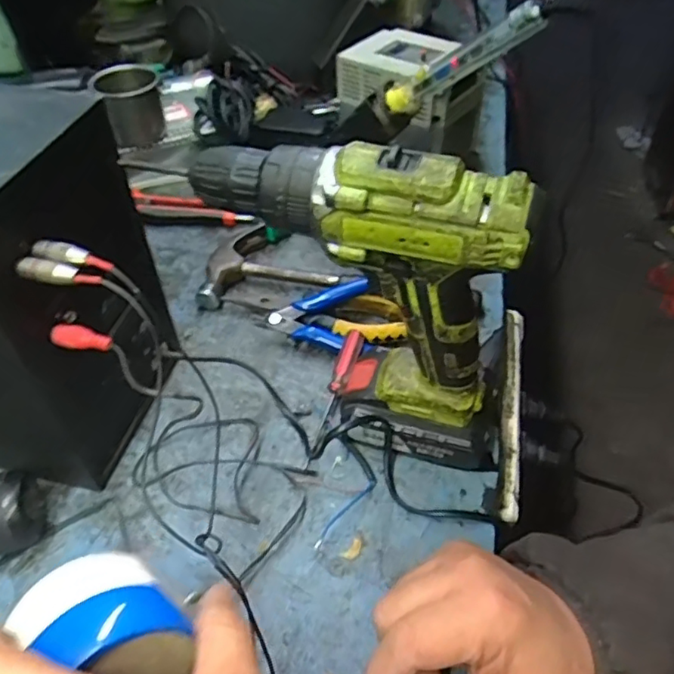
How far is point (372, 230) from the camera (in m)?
0.353
